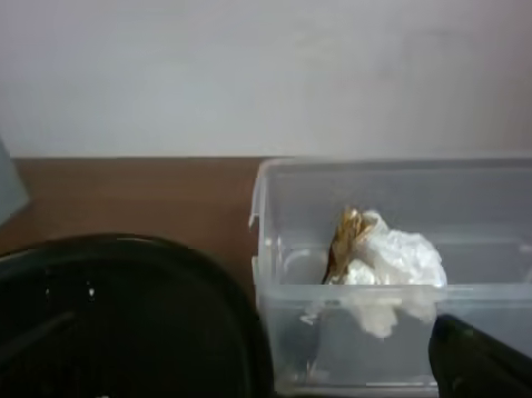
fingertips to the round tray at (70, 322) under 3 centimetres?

No.

